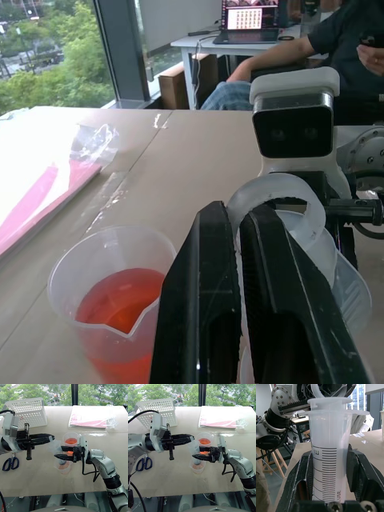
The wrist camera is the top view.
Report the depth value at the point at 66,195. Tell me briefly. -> Around 446 mm.
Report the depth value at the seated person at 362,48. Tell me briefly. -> Around 791 mm.
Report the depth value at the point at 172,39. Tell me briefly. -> Around 1178 mm.
